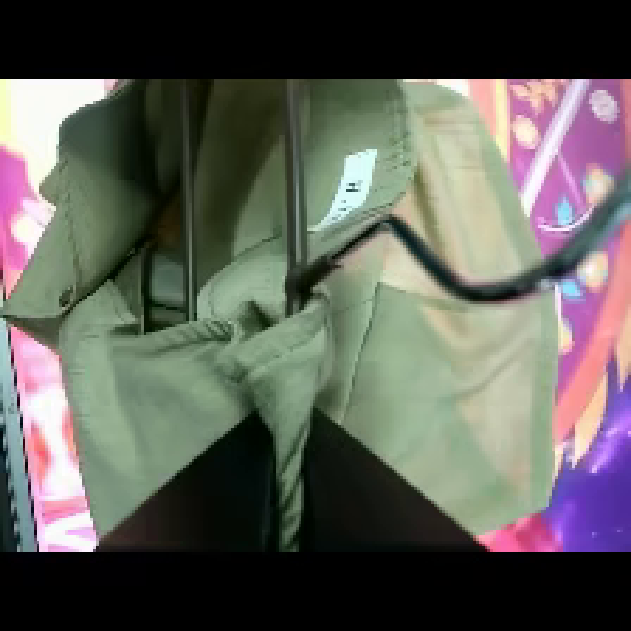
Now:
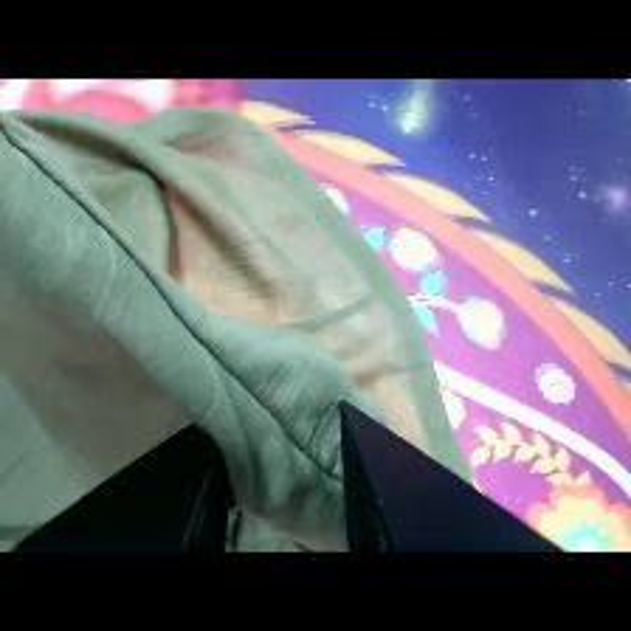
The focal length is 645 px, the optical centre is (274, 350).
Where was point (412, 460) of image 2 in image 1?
on the gripper
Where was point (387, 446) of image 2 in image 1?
on the gripper
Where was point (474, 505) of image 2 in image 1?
on the gripper
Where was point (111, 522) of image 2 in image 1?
on the gripper
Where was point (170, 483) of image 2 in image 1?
on the gripper
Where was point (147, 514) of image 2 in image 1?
on the gripper
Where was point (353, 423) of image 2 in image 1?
on the gripper
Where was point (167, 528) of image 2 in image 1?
on the gripper
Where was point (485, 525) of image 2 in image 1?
on the gripper
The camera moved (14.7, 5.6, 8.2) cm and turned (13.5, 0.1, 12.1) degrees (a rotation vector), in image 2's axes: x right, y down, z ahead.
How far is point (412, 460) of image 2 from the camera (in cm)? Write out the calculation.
Same point in image 1: it moves with the camera, so can't triangulate
Estimated depth ≈ 12.4 cm
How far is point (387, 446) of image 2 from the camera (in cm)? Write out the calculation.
Same point in image 1: it moves with the camera, so can't triangulate
Estimated depth ≈ 13.2 cm
